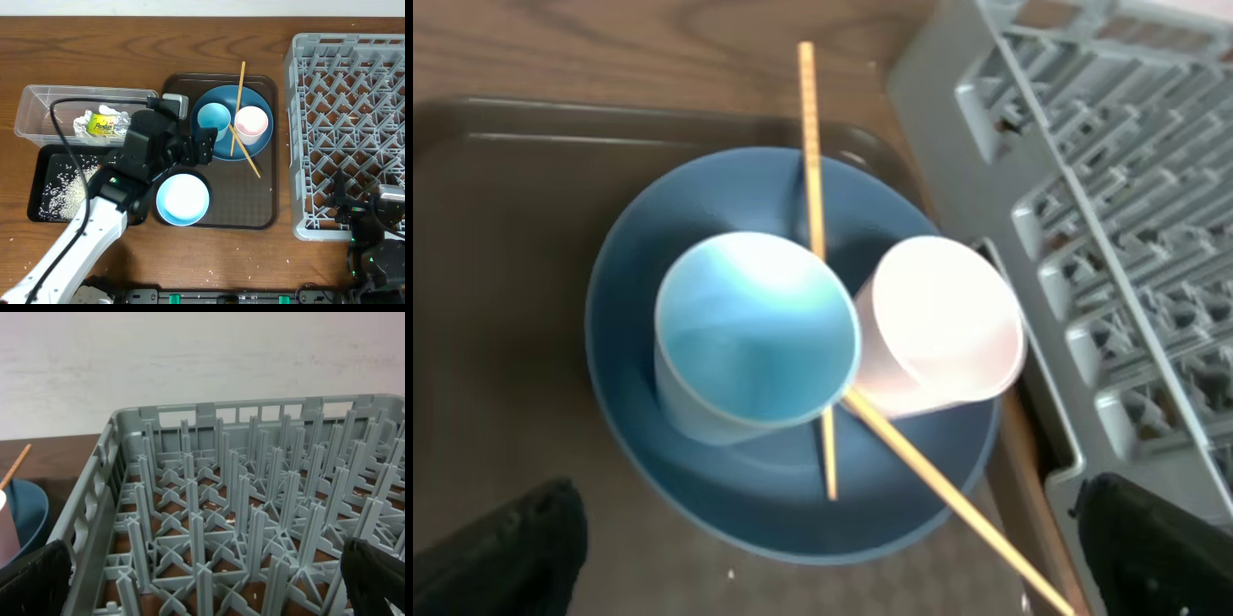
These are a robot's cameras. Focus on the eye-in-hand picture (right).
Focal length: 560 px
Relative to the TCP, is the plate at (x=620, y=426) off to the right?
no
how much further forward from the gripper tips to the plate at (x=620, y=426)
Report lengths in cm.
Around 10.1 cm forward.
